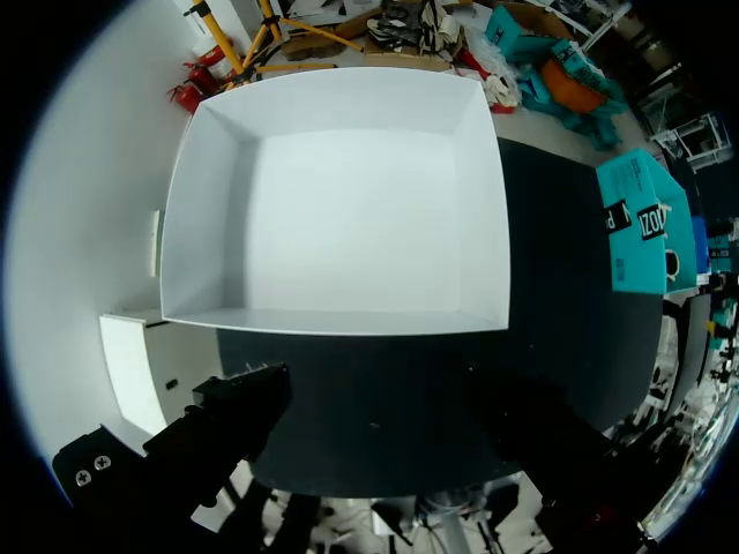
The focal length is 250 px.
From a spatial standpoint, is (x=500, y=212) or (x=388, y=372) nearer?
(x=500, y=212)

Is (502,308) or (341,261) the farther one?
(341,261)

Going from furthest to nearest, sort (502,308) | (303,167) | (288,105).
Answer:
(303,167)
(288,105)
(502,308)

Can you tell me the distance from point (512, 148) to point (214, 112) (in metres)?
0.50

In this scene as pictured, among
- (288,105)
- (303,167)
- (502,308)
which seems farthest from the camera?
(303,167)

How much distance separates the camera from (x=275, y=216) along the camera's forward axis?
1.118 ft

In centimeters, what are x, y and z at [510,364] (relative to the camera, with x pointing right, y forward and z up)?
(22.5, 34.7, -13.5)

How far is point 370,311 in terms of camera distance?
345mm

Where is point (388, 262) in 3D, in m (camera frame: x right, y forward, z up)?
(0.018, 0.343, 0.029)

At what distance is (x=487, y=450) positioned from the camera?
34.9 centimetres

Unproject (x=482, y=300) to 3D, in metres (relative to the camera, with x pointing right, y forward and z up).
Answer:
(0.123, 0.264, -0.020)

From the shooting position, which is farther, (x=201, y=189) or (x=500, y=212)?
(x=201, y=189)

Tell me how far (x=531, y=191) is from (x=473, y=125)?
0.18 metres

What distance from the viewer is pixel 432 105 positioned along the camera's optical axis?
269mm

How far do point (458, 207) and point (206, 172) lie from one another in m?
0.38

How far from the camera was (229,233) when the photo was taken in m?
0.34

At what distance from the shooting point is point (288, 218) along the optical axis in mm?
341

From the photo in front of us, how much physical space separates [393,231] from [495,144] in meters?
0.19

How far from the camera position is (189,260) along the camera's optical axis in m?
0.26

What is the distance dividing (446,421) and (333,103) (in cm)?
51.9

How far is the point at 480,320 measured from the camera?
248 mm

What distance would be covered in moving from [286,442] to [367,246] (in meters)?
0.37

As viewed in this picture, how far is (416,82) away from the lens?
0.737 ft
